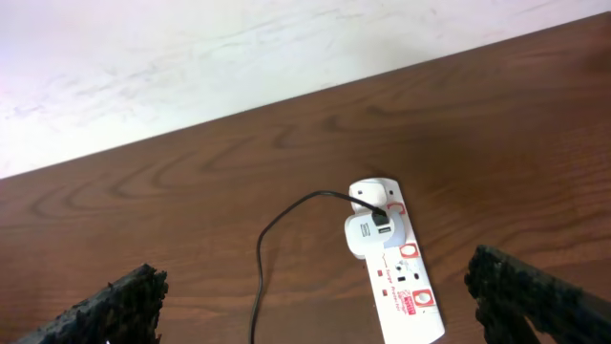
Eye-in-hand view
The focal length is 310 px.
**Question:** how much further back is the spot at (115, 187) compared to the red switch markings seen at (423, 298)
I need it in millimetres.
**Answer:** 246

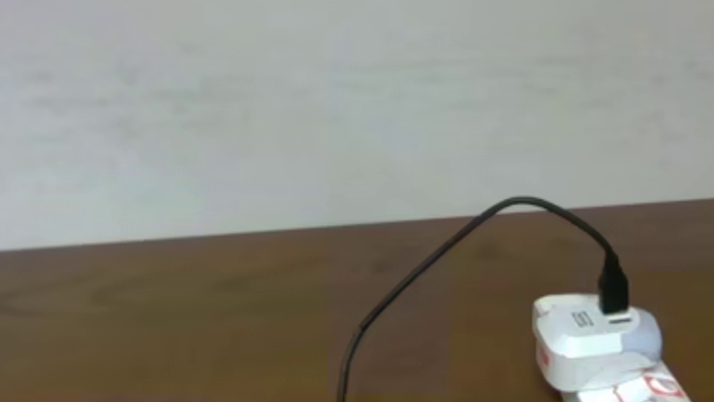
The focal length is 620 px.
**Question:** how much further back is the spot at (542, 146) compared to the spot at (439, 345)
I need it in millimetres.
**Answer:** 170

